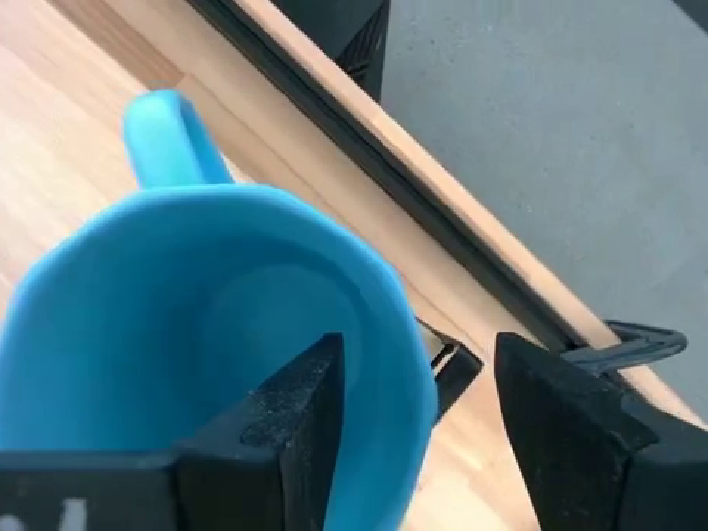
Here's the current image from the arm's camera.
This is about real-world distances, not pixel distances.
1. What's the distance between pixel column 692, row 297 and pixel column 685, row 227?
0.14 metres.
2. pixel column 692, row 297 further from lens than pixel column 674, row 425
Yes.
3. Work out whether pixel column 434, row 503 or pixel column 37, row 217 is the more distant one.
Pixel column 434, row 503.
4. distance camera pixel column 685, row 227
0.89 metres.
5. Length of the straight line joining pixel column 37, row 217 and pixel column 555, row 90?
0.93 metres.
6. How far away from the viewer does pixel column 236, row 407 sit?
0.07 metres.
